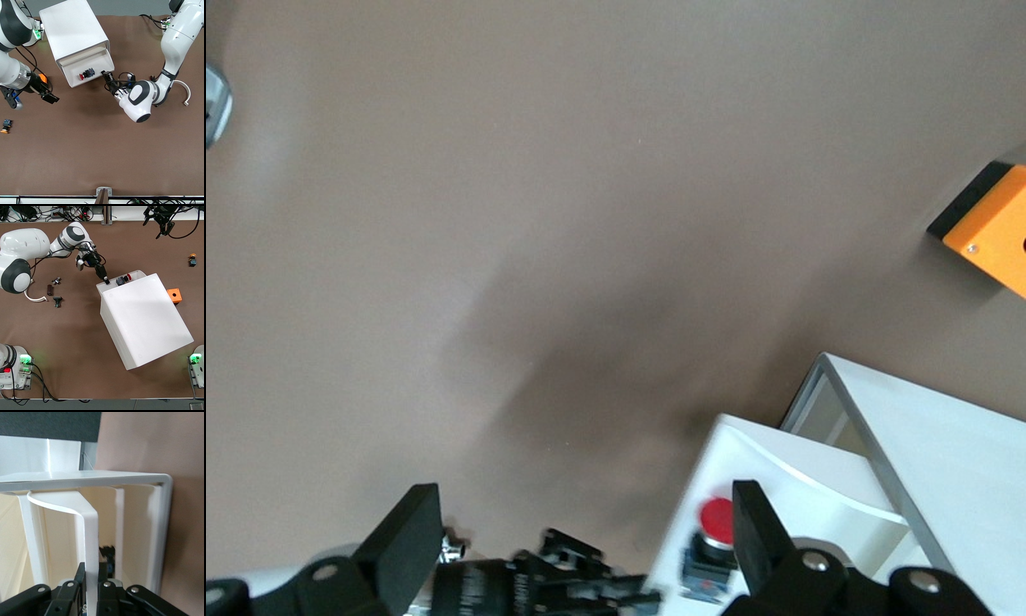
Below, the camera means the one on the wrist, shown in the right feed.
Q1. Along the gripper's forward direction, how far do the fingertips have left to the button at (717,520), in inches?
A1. 7.6 inches

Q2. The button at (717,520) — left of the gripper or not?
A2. no

